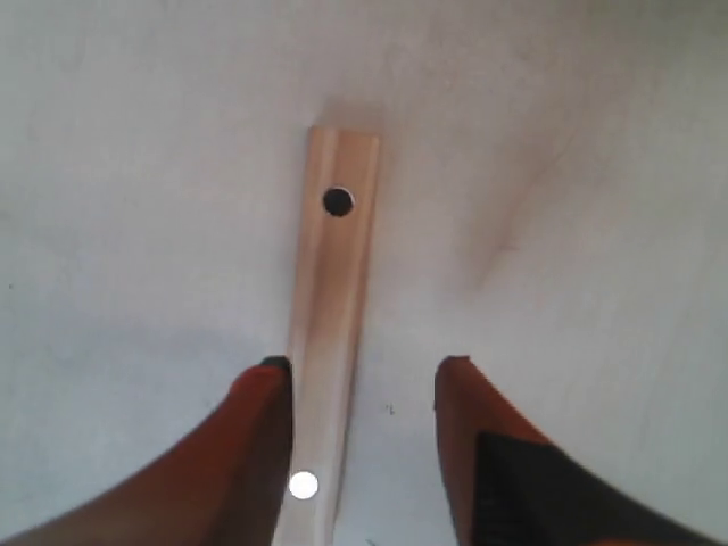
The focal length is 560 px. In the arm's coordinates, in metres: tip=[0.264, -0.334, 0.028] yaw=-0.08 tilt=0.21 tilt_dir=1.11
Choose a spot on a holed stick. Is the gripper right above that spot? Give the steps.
Holed stick: pixel (336, 274)
Where the gripper would land: (359, 345)
Gap right in the picture ≈ -0.007 m
Gap up in the picture ≈ 0.020 m
Picture right, in the arm's axes = (cos(yaw), sin(yaw)) = (cos(-0.08), sin(-0.08)) = (0.997, -0.080)
Picture up, in the arm's axes = (-sin(yaw), cos(yaw)) = (0.080, 0.997)
Move = gap right × picture right + gap up × picture up = -0.007 × (0.997, -0.080) + 0.020 × (0.080, 0.997) = (-0.005, 0.021) m
Goal = tip + move = (0.264, -0.334) + (-0.005, 0.021) = (0.259, -0.313) m
Length of the move = √((-0.005)² + 0.021²) = 0.022 m
Lined up (within 0.02 m)? 0.022 ≥ 0.02, so no
